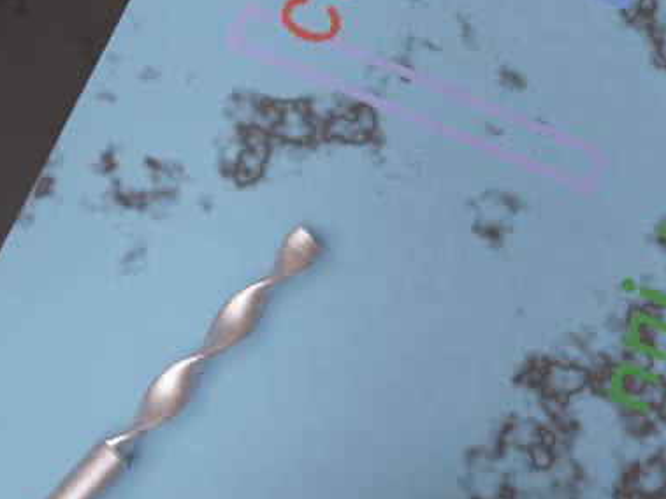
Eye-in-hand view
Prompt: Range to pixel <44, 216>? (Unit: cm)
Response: 15.6 cm

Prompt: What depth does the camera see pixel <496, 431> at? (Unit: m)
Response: 0.152 m

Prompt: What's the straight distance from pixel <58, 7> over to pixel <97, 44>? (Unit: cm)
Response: 0.9 cm

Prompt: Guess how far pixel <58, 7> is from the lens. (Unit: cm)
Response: 16.8 cm

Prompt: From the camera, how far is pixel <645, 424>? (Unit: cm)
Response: 15.5 cm

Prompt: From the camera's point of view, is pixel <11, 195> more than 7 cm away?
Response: yes

